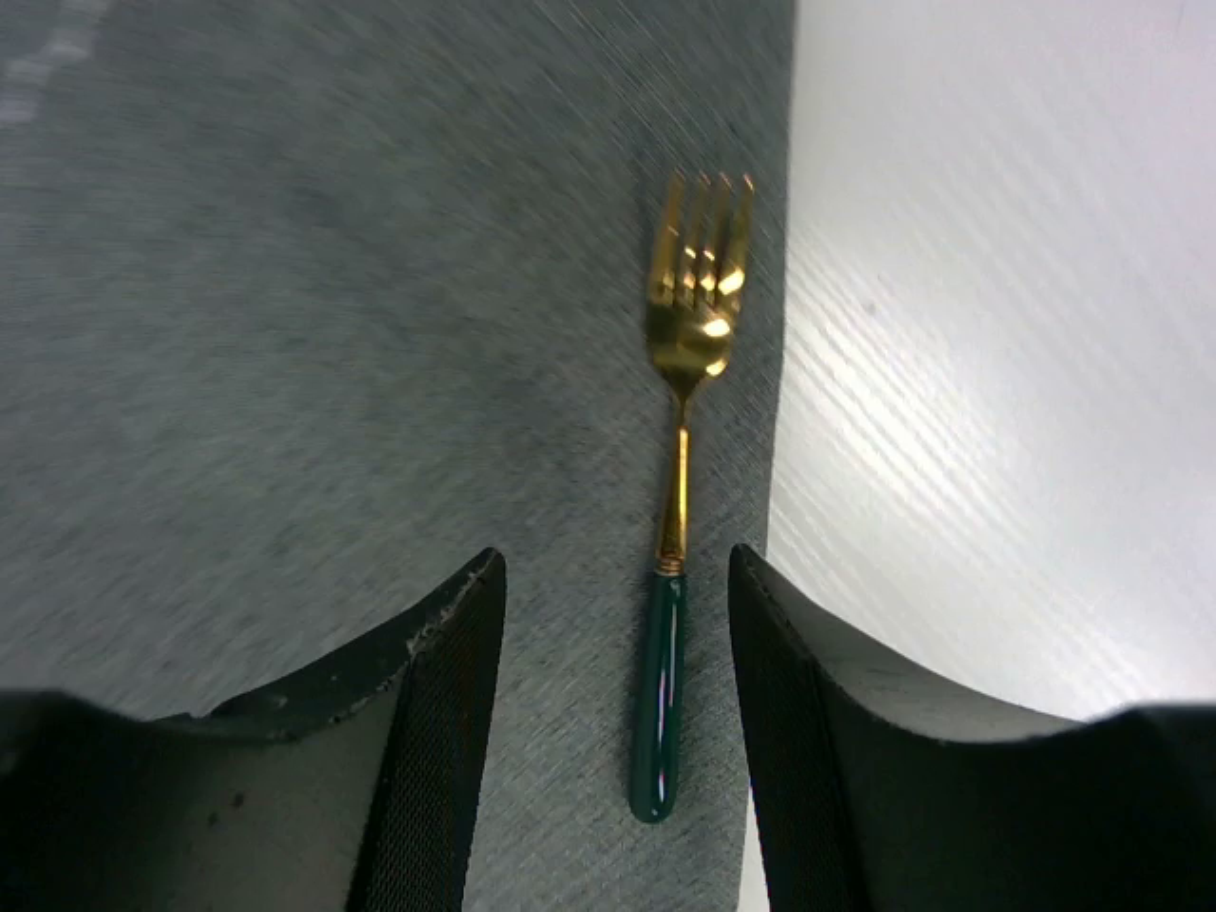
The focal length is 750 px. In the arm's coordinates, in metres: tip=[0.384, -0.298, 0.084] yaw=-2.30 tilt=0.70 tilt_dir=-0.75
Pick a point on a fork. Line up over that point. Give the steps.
Fork: at (675, 551)
Spot straight below the gripper: (608, 484)
Error right in the picture: about 0.019 m
Error up in the picture: about -0.019 m
Picture right, in the arm's axes = (cos(yaw), sin(yaw)) = (cos(-2.30), sin(-2.30)) = (-0.666, -0.746)
Picture up, in the arm's axes = (-sin(yaw), cos(yaw)) = (0.746, -0.666)
Move = error right * picture right + error up * picture up = 0.019 * (-0.666, -0.746) + (-0.019) * (0.746, -0.666) = (-0.027, -0.002) m
Goal = tip + move = (0.384, -0.298) + (-0.027, -0.002) = (0.357, -0.300) m
Distance to move = sqrt((-0.027)^2 + (-0.002)^2) = 0.027 m
Lined up to begin with (within 0.02 m)? 0.027 >= 0.02, so no
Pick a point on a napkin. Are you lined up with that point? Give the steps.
Napkin: at (344, 323)
Spot straight below the gripper: (608, 484)
Error right in the picture: about -0.070 m
Error up in the picture: about 0.046 m
Picture right, in the arm's axes = (cos(yaw), sin(yaw)) = (cos(-2.30), sin(-2.30)) = (-0.666, -0.746)
Picture up, in the arm's axes = (-sin(yaw), cos(yaw)) = (0.746, -0.666)
Move = error right * picture right + error up * picture up = -0.070 * (-0.666, -0.746) + 0.046 * (0.746, -0.666) = (0.081, 0.022) m
Goal = tip + move = (0.384, -0.298) + (0.081, 0.022) = (0.465, -0.276) m
Distance to move = sqrt(0.081^2 + 0.022^2) = 0.084 m
Lined up (within 0.02 m)? 0.084 >= 0.02, so no
